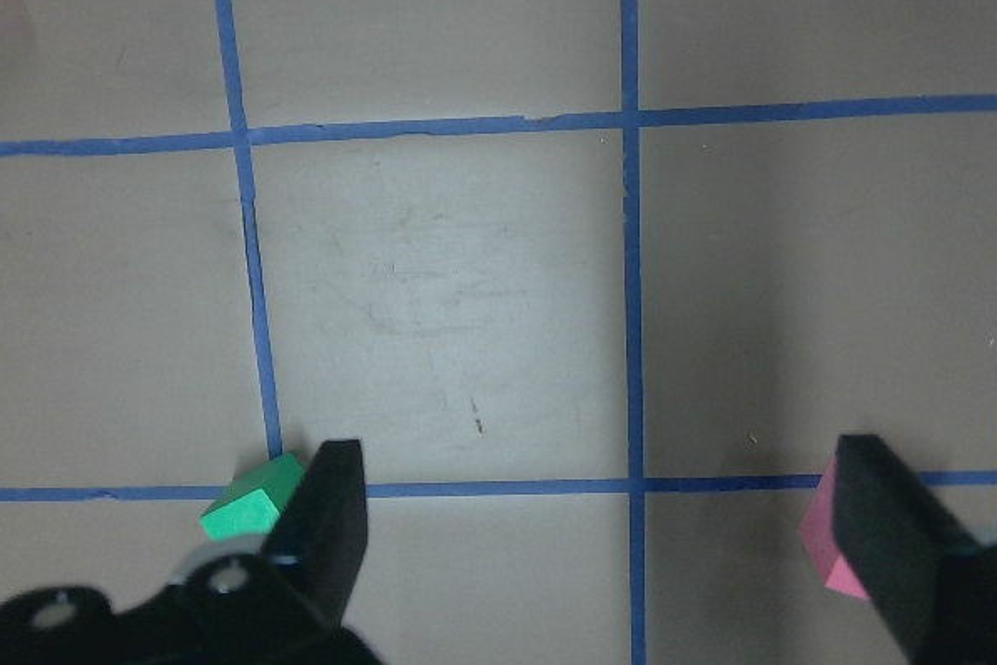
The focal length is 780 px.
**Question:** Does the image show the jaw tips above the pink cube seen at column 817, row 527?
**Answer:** yep

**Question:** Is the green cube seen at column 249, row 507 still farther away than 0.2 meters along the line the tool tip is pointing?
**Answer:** yep

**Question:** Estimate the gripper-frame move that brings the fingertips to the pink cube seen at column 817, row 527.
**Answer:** right 156 millimeters, down 197 millimeters and forward 307 millimeters

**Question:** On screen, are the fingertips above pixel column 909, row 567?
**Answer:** yep

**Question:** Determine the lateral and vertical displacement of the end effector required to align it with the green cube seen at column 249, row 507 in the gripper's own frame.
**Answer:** left 202 millimeters and down 181 millimeters

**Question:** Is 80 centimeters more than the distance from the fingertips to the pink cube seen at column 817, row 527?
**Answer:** yep

